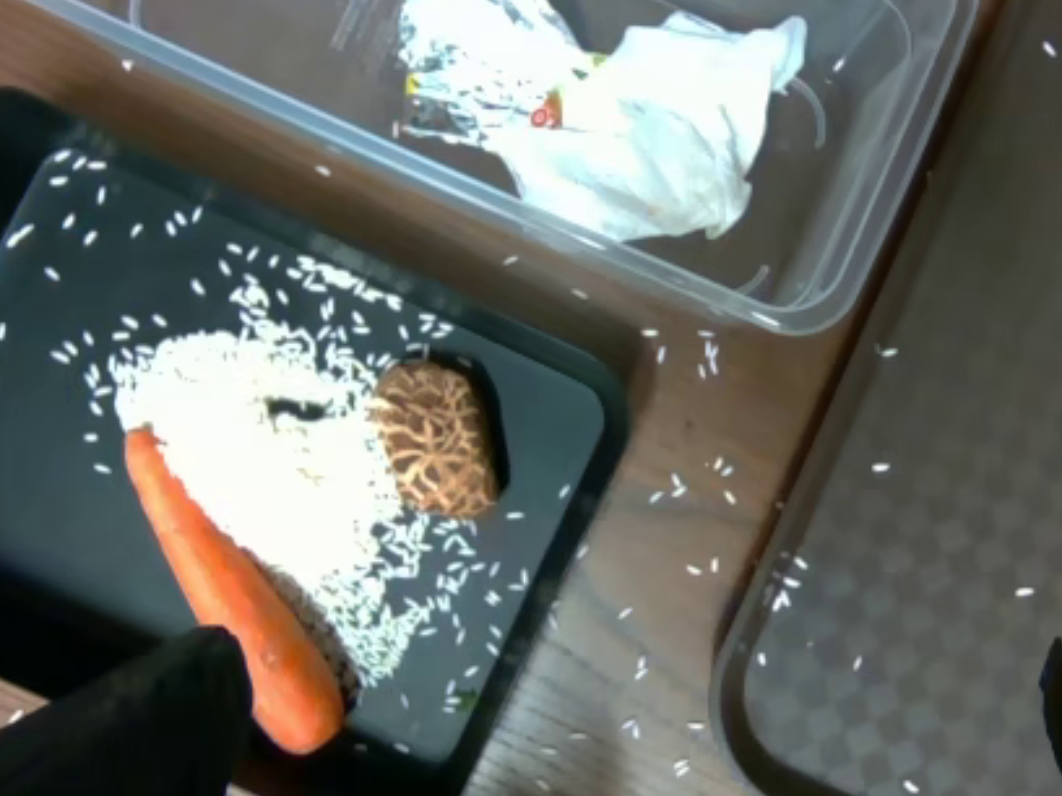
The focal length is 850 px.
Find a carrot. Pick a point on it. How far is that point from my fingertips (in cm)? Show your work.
Where the fingertips would meet: at (646, 674), depth ≈ 9.5 cm
Carrot: at (235, 599), depth ≈ 31.1 cm
Ahead = object depth - fingertip depth = 31.1 - 9.5 = 21.6 cm
Right of the fingertips ≈ -15.4 cm
Down from the fingertips ≈ 4.9 cm
Distance = √(ahead² + right² + down²) = √(21.6² + (-15.4)² + 4.9²) = 27.0 cm
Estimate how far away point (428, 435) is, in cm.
31.4
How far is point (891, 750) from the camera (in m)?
0.336
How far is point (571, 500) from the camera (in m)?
0.337
